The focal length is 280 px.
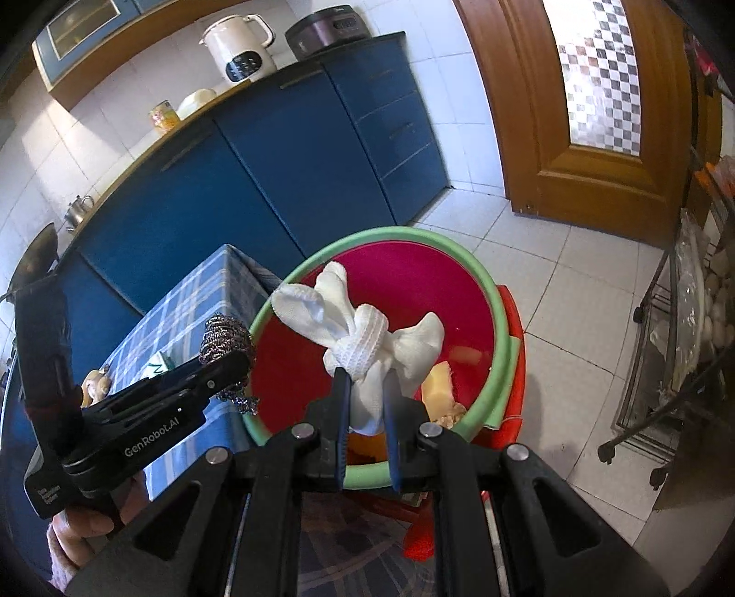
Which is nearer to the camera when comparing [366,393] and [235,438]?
[366,393]

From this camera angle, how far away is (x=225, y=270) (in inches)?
14.98

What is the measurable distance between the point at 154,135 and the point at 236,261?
91.7cm

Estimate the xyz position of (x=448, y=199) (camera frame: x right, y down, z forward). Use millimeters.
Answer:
(379, -484, 1203)

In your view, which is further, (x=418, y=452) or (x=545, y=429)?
(x=545, y=429)

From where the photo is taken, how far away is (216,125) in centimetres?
53.1

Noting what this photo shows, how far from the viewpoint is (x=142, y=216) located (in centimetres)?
49.6

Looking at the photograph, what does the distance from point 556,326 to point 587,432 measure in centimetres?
31.5

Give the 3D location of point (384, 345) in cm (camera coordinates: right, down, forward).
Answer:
(0.9, 2.0, 13.3)

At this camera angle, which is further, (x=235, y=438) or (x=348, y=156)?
(x=348, y=156)

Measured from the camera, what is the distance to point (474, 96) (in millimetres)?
777

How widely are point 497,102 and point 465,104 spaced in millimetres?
233

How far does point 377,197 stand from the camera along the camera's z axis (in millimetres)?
975

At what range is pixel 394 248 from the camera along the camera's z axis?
0.978ft

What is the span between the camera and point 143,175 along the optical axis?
1.497ft

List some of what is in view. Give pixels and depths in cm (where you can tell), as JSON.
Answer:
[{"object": "wheeled metal rack", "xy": [666, 344]}, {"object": "knotted white cloth", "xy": [367, 340], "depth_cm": 13.1}]

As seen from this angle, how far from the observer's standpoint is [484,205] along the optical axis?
3.558ft

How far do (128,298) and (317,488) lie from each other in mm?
761
